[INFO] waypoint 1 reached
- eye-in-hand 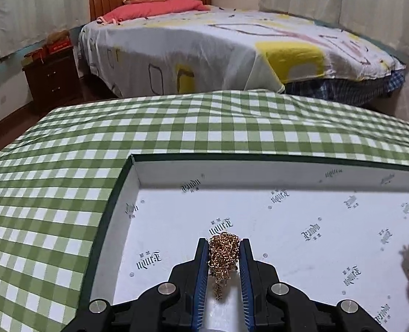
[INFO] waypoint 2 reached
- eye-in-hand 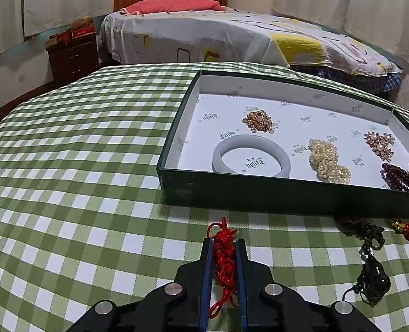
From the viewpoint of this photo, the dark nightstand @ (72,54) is 154 centimeters away.
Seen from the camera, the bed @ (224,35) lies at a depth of 60 centimeters.
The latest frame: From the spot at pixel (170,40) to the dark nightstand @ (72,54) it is 130 centimeters.
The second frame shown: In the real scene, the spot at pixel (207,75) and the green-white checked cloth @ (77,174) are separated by 21 centimeters, point to point.
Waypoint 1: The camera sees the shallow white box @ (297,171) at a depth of 18 centimeters.
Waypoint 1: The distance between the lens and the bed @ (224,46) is 41 centimeters.
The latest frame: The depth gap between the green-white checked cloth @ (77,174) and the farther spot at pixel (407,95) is 91 centimeters.
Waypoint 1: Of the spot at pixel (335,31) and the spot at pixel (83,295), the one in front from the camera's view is the spot at pixel (83,295).
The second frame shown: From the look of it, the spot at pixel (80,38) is 150 centimeters from the camera.
